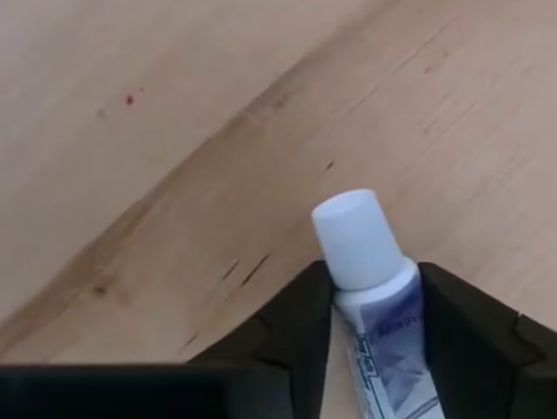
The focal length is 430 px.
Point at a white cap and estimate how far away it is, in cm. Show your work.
Pixel: (351, 227)
Edge pixels: (335, 197), (379, 285)
Span in pixels = √((379 - 335)² + (285 - 197)²) = 98 px
Physical span ≈ 2.2 cm
Depth = focal length · physical span / span in pixels = 430 · 2.2 / 98 = 9.7 cm
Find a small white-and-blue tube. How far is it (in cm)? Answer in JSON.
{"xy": [381, 325], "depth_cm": 9.4}
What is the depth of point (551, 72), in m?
0.114
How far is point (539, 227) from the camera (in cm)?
12.0
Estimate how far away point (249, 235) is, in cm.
10.5
